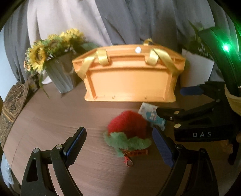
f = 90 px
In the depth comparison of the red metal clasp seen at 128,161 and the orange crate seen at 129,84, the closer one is the red metal clasp.
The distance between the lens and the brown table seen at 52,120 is 24.5 centimeters.
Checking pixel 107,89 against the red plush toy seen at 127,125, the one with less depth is the red plush toy seen at 127,125.
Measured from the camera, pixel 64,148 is 6.8 centimeters away.
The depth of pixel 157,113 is 13.8 centimeters.
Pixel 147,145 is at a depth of 14.1 centimeters.
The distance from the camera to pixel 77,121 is 23.8 centimeters.
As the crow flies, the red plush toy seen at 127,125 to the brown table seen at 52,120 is 25.3 centimeters.
